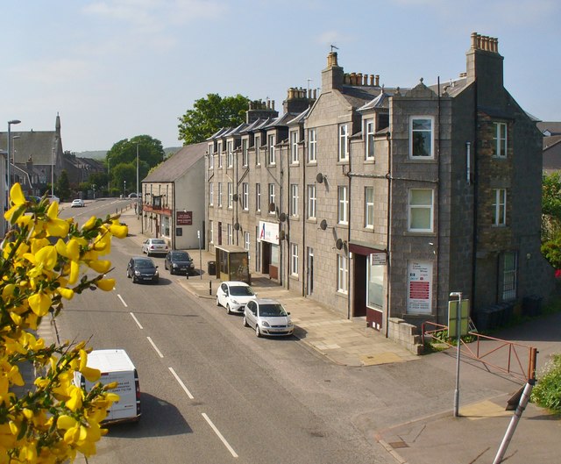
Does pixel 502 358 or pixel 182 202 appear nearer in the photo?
pixel 502 358

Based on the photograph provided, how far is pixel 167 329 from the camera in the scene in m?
28.5

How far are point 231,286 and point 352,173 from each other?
8.39 meters

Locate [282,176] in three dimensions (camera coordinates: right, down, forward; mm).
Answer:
(127, -3202, 38719)

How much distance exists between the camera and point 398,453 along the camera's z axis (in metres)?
15.9

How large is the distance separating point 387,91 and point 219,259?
14996 millimetres

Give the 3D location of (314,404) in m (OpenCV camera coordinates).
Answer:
(0.97, 4.98, 19.27)

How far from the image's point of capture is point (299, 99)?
1702 inches

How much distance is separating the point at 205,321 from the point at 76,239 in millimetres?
26399

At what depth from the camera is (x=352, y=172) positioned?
3002cm

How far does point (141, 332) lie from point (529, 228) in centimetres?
1833

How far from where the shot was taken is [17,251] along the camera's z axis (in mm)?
4656

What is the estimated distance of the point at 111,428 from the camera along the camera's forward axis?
1728cm

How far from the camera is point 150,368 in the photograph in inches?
886

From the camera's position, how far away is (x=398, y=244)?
87.4ft

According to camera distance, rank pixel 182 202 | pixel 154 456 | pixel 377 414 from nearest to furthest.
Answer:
1. pixel 154 456
2. pixel 377 414
3. pixel 182 202

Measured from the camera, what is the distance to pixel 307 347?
85.0 ft

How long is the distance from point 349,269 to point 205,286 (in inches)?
473

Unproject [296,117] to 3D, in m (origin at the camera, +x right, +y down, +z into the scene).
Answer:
(0.92, -6.47, 37.91)

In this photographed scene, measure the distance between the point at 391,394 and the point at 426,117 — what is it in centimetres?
1141

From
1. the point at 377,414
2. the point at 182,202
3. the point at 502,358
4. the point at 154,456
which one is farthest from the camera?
the point at 182,202

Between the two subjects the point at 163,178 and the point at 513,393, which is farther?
the point at 163,178
